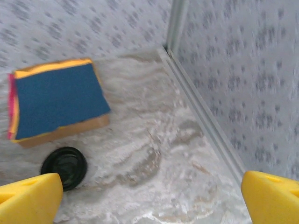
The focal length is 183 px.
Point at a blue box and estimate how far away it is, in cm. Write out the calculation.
Location: (56, 98)
Opposite edges: (8, 113), (100, 86)
Span in pixels = sqrt((100 - 8)^2 + (113 - 86)^2) = 96 px
Real span ≈ 22.3 cm
Distance from the camera = focal length * real span / span in pixels = 183 * 22.3 / 96 = 42.5 cm
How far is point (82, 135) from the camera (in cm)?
45.3
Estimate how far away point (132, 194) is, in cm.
38.9
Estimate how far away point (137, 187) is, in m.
0.397
